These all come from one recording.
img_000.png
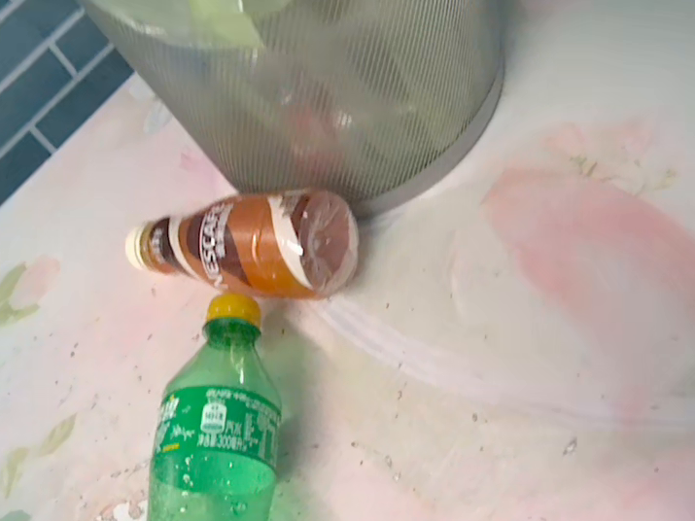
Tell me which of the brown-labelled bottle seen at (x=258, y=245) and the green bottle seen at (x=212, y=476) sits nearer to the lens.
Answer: Should be the green bottle.
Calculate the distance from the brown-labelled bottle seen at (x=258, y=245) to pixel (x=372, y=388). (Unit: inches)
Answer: That's roughly 3.8 inches.
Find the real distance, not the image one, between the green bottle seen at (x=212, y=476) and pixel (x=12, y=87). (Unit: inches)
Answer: Roughly 18.2 inches.
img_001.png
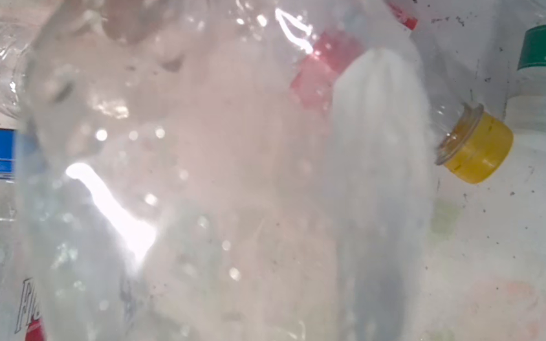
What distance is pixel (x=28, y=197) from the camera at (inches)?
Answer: Roughly 2.6 inches from the viewpoint.
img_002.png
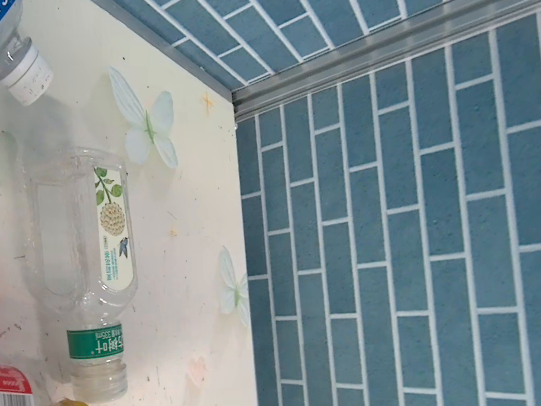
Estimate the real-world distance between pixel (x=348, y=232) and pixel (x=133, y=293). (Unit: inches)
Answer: It's about 15.9 inches.
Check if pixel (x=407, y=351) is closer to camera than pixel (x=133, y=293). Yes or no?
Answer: No.
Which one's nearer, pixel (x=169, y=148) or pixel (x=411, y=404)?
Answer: Closer: pixel (x=169, y=148)
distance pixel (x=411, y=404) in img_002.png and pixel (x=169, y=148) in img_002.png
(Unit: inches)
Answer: 17.1 inches
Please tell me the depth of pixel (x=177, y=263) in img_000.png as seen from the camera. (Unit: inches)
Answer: Approximately 16.5 inches.
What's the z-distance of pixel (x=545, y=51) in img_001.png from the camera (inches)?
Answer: Somewhere near 8.1 inches.
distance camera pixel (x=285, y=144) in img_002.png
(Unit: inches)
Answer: That's 26.4 inches.
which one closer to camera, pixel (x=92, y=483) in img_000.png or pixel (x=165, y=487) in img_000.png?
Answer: Pixel (x=165, y=487) in img_000.png.
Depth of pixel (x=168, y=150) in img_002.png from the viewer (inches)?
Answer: Depth: 17.4 inches.
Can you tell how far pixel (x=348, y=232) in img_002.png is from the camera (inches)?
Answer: Looks like 24.4 inches.
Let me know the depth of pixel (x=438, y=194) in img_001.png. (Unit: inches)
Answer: Pixel (x=438, y=194) in img_001.png sits about 9.8 inches away.
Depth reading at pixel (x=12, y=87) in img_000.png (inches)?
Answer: Maybe 24.1 inches.
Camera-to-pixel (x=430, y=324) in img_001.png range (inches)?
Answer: That's 9.9 inches.
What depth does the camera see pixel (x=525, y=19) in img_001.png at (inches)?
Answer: Pixel (x=525, y=19) in img_001.png sits about 9.6 inches away.
